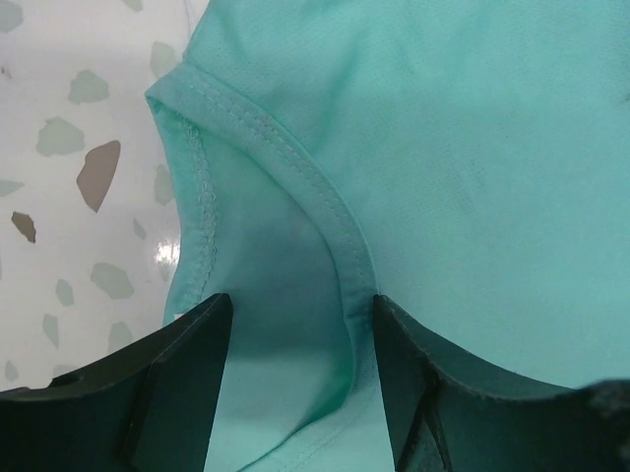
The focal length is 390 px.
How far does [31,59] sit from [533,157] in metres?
0.18

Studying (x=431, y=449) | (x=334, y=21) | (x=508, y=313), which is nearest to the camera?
(x=431, y=449)

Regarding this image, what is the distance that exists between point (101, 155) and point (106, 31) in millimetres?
41

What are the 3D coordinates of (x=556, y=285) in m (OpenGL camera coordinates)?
(0.093, -0.018, -0.151)

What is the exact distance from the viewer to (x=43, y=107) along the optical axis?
13.2 centimetres

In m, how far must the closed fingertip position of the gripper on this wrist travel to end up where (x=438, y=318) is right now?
0.06

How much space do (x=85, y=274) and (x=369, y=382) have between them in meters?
0.12

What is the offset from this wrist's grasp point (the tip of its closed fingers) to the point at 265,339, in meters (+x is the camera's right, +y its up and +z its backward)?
(-0.014, -0.016, -0.006)

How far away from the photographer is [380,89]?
13.2cm

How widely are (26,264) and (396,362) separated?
14.3 centimetres

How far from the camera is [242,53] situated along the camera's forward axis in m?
0.13

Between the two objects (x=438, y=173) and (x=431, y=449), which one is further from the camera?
(x=438, y=173)

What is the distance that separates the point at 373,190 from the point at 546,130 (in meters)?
0.07

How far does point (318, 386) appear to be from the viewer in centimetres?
16.0

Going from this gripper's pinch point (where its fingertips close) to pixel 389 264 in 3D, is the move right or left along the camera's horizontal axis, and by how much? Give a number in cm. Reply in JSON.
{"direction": "right", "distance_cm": 3.4}

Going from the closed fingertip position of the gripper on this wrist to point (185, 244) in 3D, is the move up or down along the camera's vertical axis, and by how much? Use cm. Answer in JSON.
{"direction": "up", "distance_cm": 2.2}

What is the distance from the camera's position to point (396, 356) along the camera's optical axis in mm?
105

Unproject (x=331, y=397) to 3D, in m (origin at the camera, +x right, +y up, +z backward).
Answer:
(0.004, -0.067, -0.161)

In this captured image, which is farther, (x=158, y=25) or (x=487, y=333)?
(x=487, y=333)

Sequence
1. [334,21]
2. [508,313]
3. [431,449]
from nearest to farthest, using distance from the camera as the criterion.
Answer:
[431,449]
[334,21]
[508,313]

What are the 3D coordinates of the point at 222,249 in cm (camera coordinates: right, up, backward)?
(-3.7, -0.4, -14.6)

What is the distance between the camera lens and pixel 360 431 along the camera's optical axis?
16.6cm

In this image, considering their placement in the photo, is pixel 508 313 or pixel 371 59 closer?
pixel 371 59

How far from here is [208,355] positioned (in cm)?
11.7

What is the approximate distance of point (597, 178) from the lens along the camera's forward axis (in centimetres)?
13.9

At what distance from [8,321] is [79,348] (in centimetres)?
2.9

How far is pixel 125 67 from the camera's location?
0.13 metres
